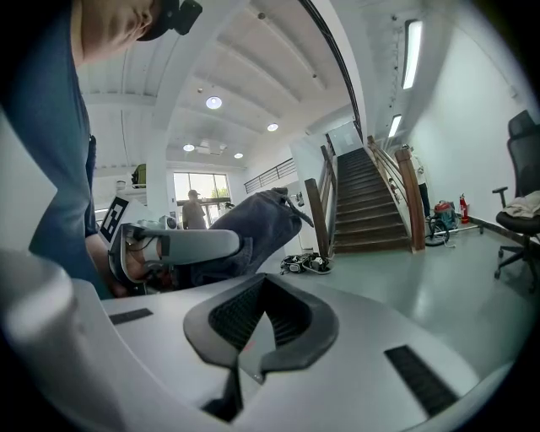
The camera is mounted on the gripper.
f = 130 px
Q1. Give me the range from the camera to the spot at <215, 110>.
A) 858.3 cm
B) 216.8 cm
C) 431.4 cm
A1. C) 431.4 cm

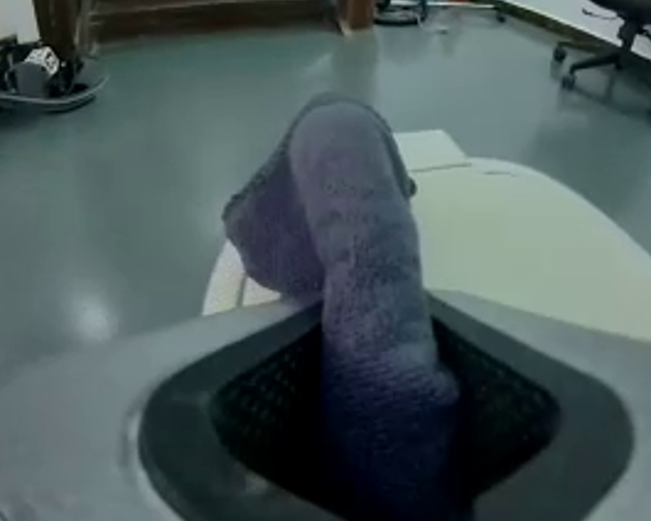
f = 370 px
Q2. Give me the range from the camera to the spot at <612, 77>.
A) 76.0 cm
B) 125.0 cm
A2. B) 125.0 cm

